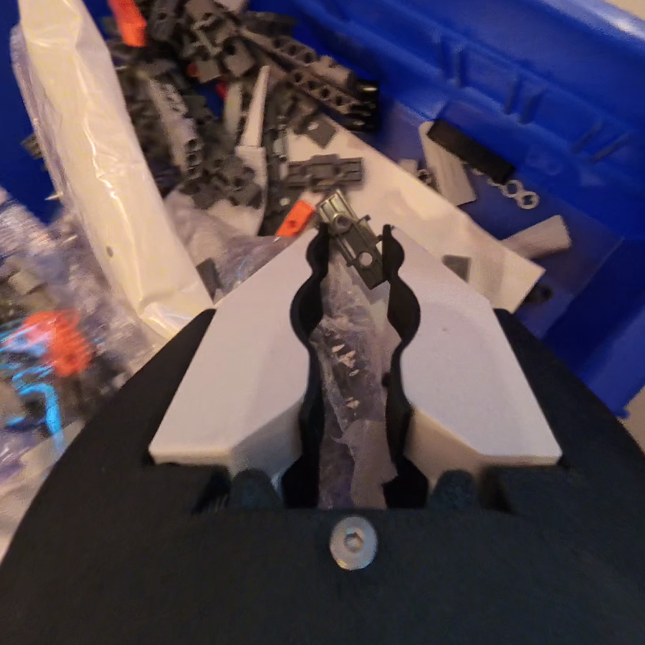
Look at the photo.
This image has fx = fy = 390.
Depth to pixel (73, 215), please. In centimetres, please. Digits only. 15.3
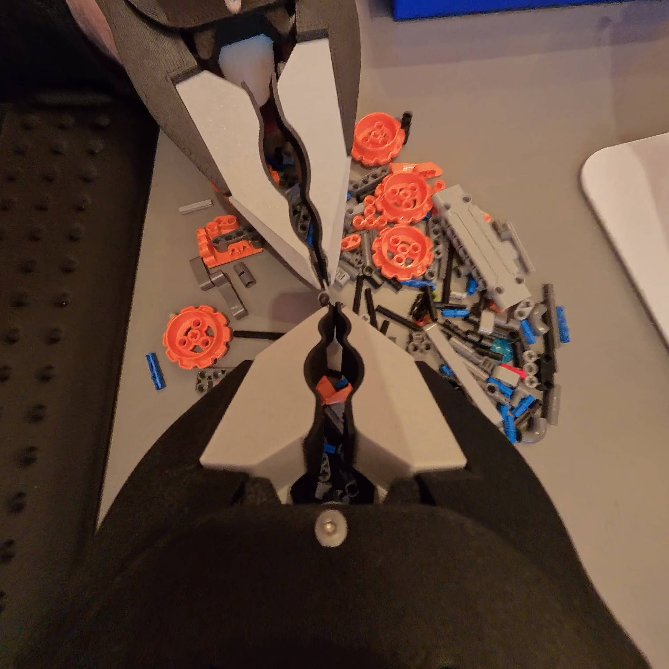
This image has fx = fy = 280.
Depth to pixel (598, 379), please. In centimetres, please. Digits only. 17.7
